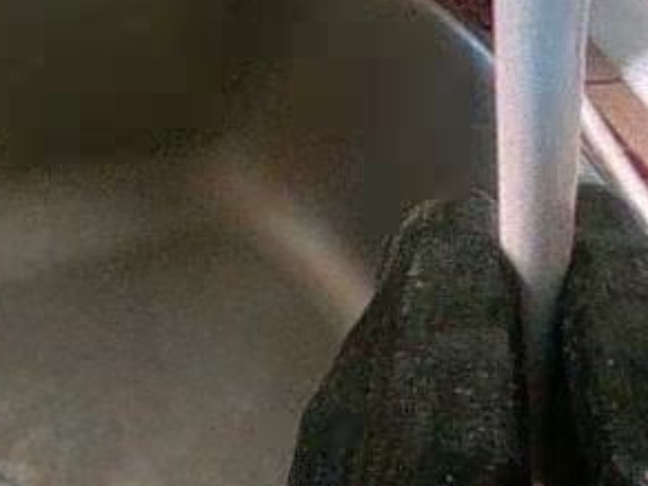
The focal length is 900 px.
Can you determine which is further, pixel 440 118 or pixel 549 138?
pixel 440 118

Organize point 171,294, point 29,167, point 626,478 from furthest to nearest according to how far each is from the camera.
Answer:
point 171,294
point 29,167
point 626,478

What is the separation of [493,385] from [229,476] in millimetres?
309

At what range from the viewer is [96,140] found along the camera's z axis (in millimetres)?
353

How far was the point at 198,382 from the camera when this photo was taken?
14.80 inches

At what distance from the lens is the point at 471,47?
1.239 feet

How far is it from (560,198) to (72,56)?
26.2cm

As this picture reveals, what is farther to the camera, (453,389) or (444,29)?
(444,29)

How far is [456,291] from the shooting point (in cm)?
7.2

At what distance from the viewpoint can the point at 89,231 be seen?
0.374m

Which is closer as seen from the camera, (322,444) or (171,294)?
(322,444)

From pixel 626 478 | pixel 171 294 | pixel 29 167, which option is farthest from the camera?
pixel 171 294

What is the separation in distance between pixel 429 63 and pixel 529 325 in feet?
1.041

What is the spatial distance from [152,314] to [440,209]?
0.309 metres

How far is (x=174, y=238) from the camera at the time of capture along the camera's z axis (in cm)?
40.2

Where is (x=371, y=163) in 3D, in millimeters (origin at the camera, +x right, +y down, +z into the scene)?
(22, -37, 411)

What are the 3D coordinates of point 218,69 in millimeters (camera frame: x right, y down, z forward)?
(-42, -71, 364)

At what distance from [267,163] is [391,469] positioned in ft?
1.187

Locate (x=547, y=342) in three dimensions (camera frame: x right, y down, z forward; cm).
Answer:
(2.0, 0.9, 7.9)

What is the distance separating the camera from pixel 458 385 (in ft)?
0.209

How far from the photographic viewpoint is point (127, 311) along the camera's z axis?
1.230 ft

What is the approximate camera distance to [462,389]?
0.063m

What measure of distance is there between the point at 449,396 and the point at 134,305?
1.071ft
